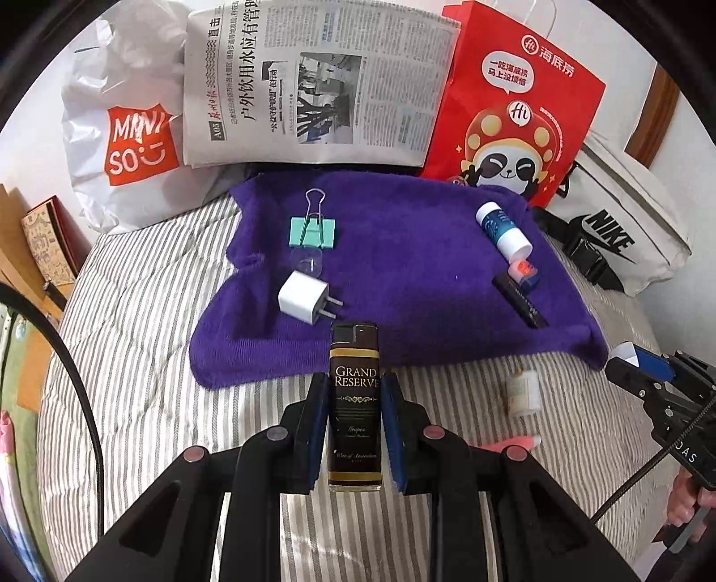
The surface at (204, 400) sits 16.9 centimetres from the camera.
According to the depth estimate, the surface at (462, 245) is 28.1 centimetres from the camera.
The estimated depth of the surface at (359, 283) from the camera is 23.4 centimetres.
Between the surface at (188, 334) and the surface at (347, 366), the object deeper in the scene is the surface at (188, 334).
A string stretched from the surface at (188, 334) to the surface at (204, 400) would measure 5.9 centimetres.
